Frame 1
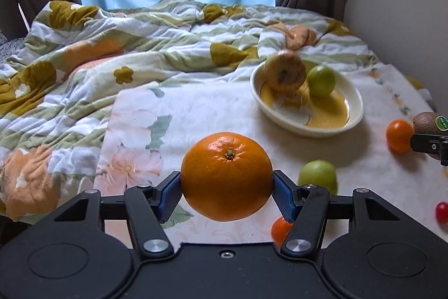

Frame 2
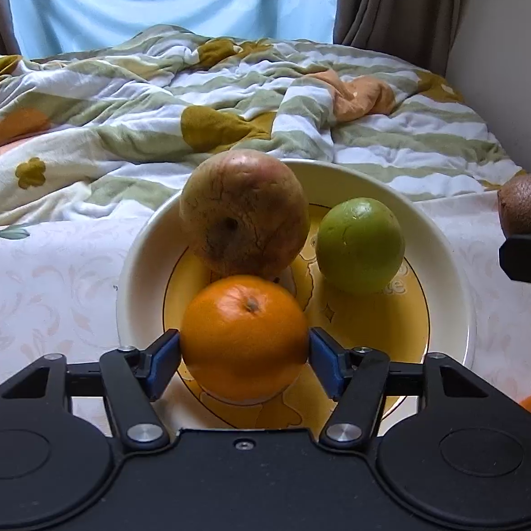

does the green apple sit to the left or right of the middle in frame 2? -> right
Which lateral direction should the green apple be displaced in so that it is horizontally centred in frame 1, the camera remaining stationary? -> left
